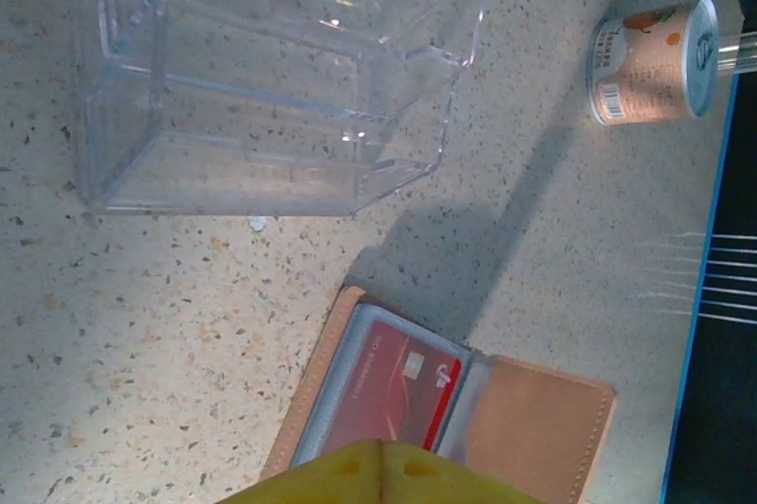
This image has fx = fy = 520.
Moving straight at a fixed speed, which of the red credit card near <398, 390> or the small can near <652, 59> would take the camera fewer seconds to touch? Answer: The red credit card.
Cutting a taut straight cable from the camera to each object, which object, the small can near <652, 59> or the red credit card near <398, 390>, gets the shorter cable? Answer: The red credit card.
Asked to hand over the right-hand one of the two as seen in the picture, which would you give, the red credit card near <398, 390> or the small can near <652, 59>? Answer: The small can.
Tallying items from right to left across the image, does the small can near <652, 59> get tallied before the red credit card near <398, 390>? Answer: Yes.
